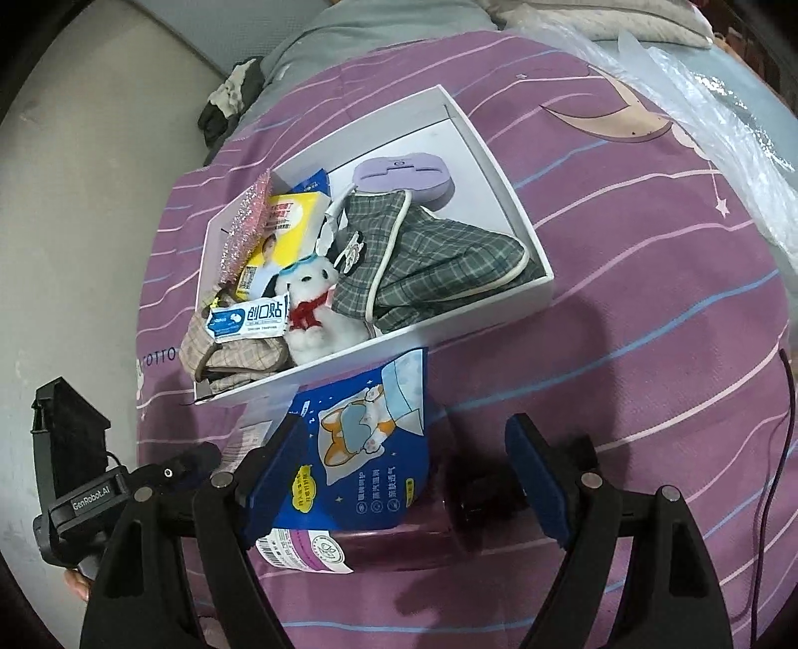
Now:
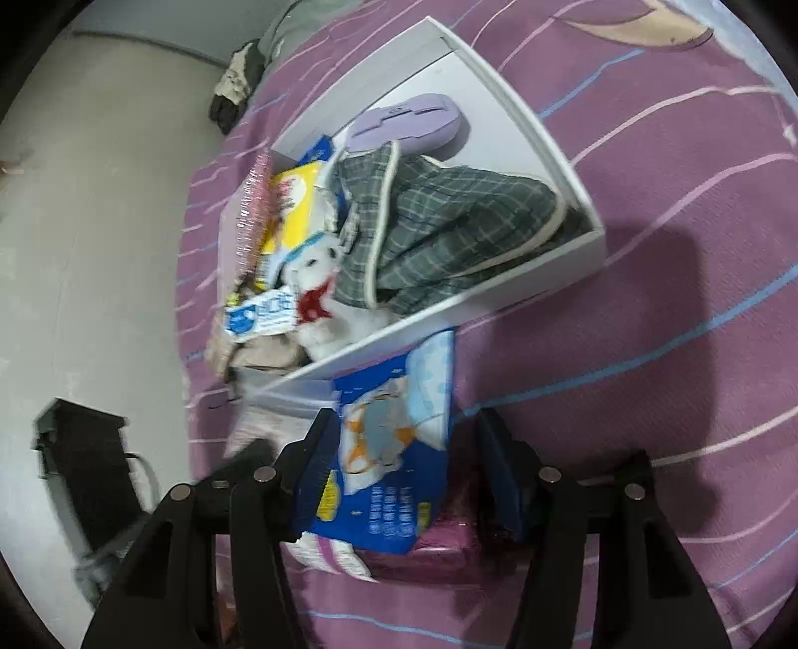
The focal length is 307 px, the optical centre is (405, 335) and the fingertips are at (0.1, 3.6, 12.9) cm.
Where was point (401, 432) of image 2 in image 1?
[382, 425]
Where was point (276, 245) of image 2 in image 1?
[265, 260]
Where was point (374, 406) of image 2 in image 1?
[350, 409]
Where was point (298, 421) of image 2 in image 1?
[266, 423]
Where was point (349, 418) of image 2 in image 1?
[324, 421]
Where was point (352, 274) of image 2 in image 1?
[355, 290]
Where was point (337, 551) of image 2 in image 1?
[313, 538]
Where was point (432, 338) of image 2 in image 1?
[406, 355]
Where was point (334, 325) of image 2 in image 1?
[325, 333]
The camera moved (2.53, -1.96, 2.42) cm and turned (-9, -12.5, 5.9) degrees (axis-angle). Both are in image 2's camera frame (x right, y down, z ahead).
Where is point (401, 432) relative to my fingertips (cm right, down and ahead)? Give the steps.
Match in image 1: (382, 425)
Lens distortion: small
With the camera's turn undone = (382, 425) rotated by (9, 12.5, -5.9) degrees = (456, 373)
Parallax in y = 373 - 432 = -59 px
Pixels from centre = 373 - 335 = 38 px
Depth = (focal length · move down - pixels from centre · move ahead) / parallax = (307 · (-1.96) - 38 · 2.42) / (-59) = (-601.72 - 91.96) / (-59) = -693.68 / (-59) = 11.8 cm
Right of the camera ≈ -0.2 cm
Down from the camera ≈ 3.9 cm
From the fingertips = (right, down, depth) - fingertips = (-0.2, 3.9, 11.8) - (0.1, 3.6, 12.9) = (-0.3, 0.3, -1.1) cm
Between the fingers? yes
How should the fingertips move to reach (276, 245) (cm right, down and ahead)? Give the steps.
Match in image 1: (265, 260)
Lens distortion: small
With the camera's turn undone = (265, 260) rotated by (9, 12.5, -5.9) degrees = (326, 226)
Parallax in x = 326 - 276 = 50 px
Pixels from centre = 326 - 405 = -79 px
Depth = (focal length · move right - pixels from centre · move ahead) / parallax = (307 · 2.53 - (-79) · 2.42) / 50 = (776.71 - (-191.18)) / 50 = 967.89 / 50 = 19.4 cm
Right of the camera ≈ -9.0 cm
Down from the camera ≈ -6.2 cm
From the fingertips = (right, down, depth) - fingertips = (-9.0, -6.2, 19.4) - (0.1, 3.6, 12.9) = (-9.1, -9.8, 6.5) cm
Between the fingers? no
